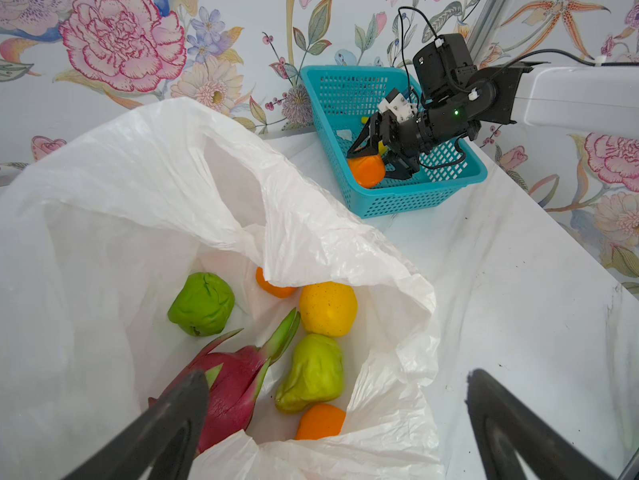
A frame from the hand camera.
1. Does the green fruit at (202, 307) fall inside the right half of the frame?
no
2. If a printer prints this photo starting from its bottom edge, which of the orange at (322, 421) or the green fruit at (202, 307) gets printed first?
the orange
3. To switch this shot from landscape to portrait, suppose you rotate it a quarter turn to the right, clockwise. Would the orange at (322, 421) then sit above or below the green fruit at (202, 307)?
below
